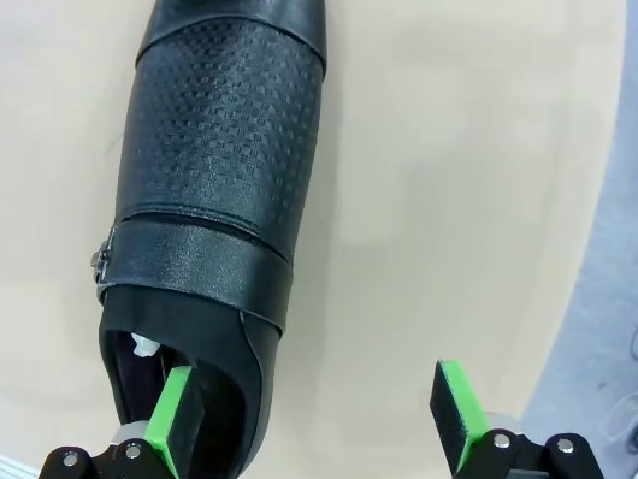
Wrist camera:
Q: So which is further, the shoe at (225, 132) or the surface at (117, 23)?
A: When the shoe at (225, 132) and the surface at (117, 23) are compared by camera distance, the farther is the surface at (117, 23).
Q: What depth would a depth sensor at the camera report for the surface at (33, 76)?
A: The depth at the surface at (33, 76) is 195 mm.
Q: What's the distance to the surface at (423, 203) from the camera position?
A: The depth of the surface at (423, 203) is 212 mm.
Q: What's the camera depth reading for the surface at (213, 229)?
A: The estimated depth of the surface at (213, 229) from the camera is 139 mm.
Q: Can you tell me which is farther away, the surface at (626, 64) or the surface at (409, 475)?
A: In terms of distance to the camera, between the surface at (626, 64) and the surface at (409, 475) the larger belongs to the surface at (626, 64).
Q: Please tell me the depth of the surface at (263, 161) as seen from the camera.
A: The depth at the surface at (263, 161) is 147 mm.
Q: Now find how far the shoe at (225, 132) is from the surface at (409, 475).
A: The estimated distance from the shoe at (225, 132) to the surface at (409, 475) is 269 mm.
